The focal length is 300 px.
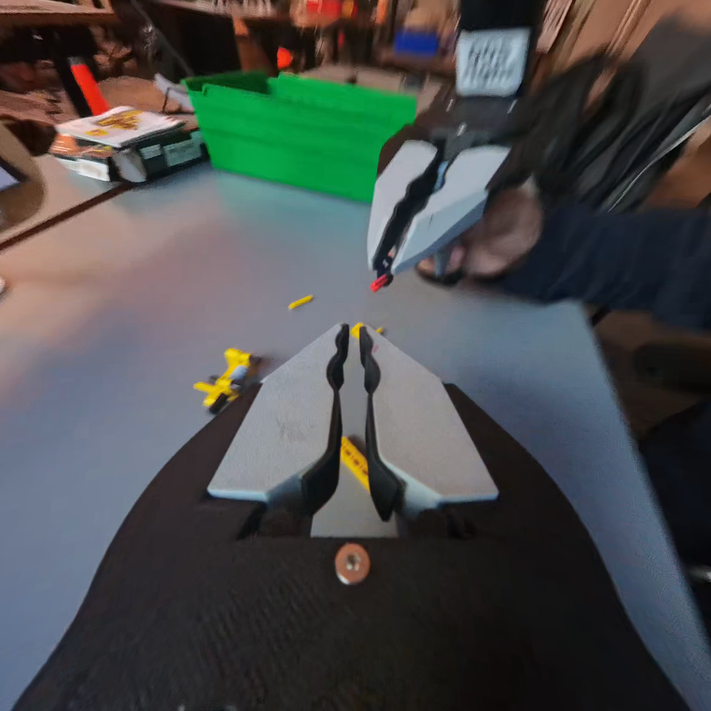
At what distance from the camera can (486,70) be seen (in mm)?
187

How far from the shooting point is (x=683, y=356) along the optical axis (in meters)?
0.396

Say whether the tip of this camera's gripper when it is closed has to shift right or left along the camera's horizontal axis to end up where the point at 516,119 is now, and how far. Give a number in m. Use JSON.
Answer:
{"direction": "right", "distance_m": 0.096}

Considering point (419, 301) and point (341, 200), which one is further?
point (341, 200)

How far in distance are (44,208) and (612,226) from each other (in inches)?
24.28

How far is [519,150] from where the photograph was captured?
167mm

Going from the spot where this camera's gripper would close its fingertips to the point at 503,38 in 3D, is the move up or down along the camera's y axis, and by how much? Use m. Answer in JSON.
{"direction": "up", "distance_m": 0.165}

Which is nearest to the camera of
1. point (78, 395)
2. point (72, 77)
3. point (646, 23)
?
point (78, 395)

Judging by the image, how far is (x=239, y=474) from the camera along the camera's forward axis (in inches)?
2.68

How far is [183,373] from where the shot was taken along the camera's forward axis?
0.740 feet

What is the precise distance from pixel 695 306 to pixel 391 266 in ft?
1.121

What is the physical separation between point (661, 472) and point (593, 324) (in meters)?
0.931

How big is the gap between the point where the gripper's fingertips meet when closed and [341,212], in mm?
322

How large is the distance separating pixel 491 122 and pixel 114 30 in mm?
6186

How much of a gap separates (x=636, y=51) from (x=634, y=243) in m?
1.129

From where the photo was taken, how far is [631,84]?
773mm

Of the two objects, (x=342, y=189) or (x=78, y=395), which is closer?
(x=78, y=395)

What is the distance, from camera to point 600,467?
0.671 feet

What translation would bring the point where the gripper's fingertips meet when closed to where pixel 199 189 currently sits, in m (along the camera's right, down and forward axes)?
(-0.220, -0.219, 0.269)

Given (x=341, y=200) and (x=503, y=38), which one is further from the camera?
(x=341, y=200)

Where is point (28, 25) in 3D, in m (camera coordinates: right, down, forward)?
(-1.266, -1.277, 1.154)

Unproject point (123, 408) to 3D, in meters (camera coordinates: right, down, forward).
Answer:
(-0.158, 0.036, 0.203)

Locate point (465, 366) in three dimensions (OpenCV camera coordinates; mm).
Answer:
(93, 10, 254)

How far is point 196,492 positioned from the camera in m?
0.064

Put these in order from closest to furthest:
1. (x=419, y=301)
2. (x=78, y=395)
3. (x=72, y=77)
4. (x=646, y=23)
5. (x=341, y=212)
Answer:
(x=78, y=395) → (x=419, y=301) → (x=341, y=212) → (x=72, y=77) → (x=646, y=23)

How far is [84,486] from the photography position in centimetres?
17.1

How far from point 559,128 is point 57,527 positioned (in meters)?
1.244
